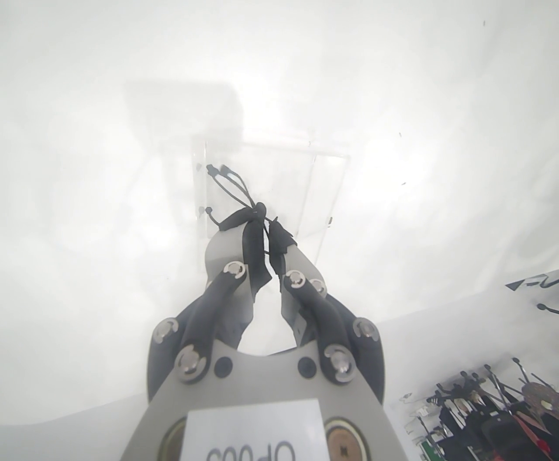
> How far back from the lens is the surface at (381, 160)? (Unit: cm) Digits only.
17.0
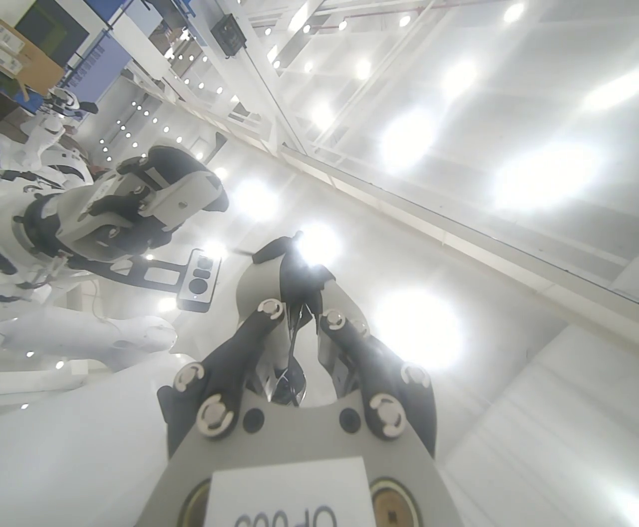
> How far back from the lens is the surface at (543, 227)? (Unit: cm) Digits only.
318.9
